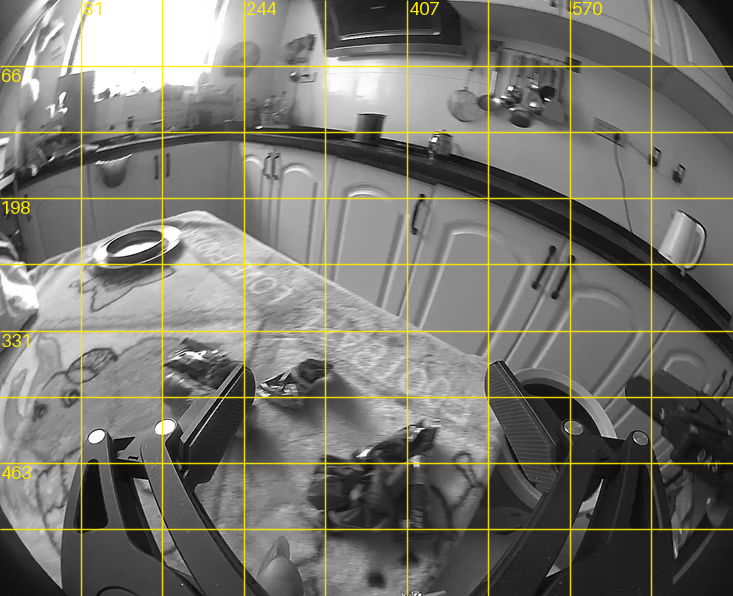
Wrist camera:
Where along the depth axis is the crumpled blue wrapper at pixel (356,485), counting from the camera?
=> About 6.6 inches
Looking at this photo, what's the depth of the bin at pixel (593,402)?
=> About 14.1 inches
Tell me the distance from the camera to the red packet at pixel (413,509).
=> About 6.4 inches
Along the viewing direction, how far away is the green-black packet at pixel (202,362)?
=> About 9.4 inches
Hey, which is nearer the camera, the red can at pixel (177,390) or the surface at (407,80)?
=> The red can at pixel (177,390)
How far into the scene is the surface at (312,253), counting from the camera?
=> About 46.0 inches
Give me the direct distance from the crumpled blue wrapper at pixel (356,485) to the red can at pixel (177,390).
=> About 6.6 inches
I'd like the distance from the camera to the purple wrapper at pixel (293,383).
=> About 10.0 inches
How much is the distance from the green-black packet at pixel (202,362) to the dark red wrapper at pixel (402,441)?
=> About 7.9 inches
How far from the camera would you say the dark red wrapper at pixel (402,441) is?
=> About 8.4 inches
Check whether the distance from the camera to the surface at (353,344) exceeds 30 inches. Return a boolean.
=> False
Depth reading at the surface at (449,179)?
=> About 27.6 inches
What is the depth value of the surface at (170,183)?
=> About 44.2 inches
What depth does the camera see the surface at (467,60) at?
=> About 36.3 inches
